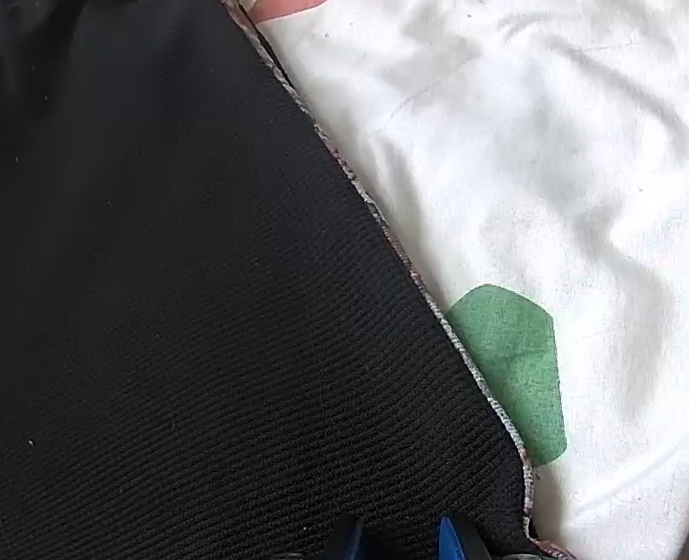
what's the real distance the spot at pixel column 649, row 375 to the spot at pixel column 454, row 234
Reply in plain English. Answer: I get 7.4 centimeters.
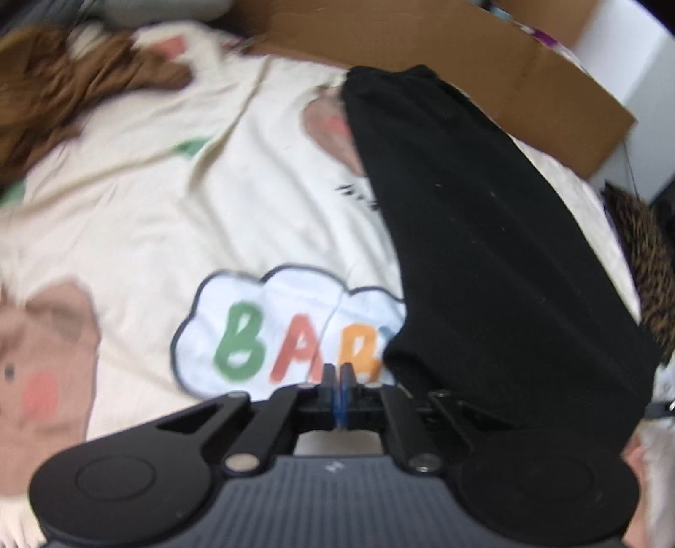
what's the real distance the spot at pixel column 591, row 219 to the spot at pixel column 276, row 169
Reply in plain English. Answer: I get 43.6 centimeters.
